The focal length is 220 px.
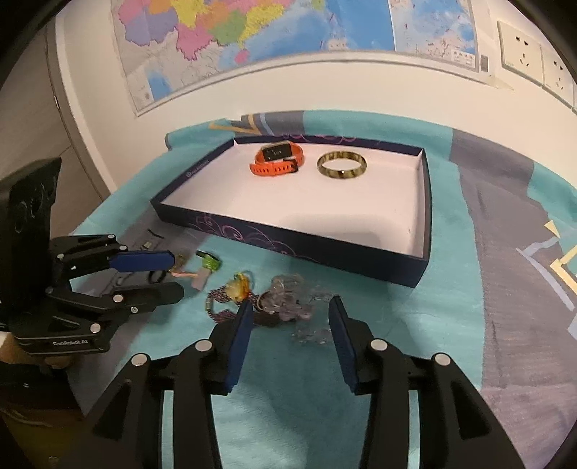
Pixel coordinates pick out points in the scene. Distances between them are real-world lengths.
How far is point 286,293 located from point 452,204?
7.68 inches

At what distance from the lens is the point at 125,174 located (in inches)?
34.01

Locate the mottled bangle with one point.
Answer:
(342,165)

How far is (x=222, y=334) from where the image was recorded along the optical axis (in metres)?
0.086

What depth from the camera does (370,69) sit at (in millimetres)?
239

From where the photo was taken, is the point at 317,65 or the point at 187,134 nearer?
the point at 317,65

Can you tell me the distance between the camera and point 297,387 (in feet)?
0.362

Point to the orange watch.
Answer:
(277, 160)

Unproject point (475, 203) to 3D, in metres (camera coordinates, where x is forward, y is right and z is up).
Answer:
(0.179, 0.208, 0.052)

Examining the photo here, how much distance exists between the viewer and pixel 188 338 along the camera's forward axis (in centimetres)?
14.1

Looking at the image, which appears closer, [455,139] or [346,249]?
[346,249]

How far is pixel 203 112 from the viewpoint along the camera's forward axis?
0.432 meters

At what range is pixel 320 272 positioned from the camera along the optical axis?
0.162 m

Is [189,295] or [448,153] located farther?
[448,153]

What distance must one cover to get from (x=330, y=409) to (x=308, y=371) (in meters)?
0.027

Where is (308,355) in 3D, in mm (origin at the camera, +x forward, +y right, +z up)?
(123, 11, -64)

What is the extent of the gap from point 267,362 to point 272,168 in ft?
0.710

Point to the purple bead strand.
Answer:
(220, 298)

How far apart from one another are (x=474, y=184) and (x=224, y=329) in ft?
0.991

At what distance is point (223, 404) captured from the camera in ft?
0.351
